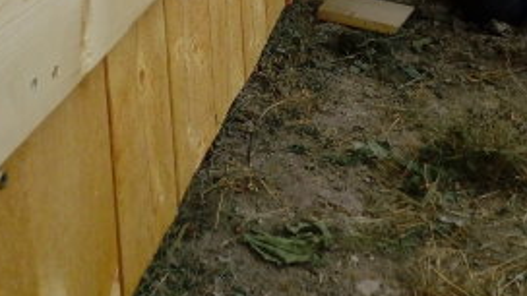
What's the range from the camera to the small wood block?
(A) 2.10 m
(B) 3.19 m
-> B
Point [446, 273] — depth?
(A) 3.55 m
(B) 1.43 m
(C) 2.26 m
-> C
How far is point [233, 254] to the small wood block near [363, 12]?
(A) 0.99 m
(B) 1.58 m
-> A
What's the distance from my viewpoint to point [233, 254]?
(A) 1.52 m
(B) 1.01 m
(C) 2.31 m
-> C
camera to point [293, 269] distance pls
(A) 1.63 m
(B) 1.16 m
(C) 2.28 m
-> C
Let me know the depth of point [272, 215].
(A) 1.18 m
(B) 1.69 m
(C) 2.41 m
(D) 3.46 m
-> C
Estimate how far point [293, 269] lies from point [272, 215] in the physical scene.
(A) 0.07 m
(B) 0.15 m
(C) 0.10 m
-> B
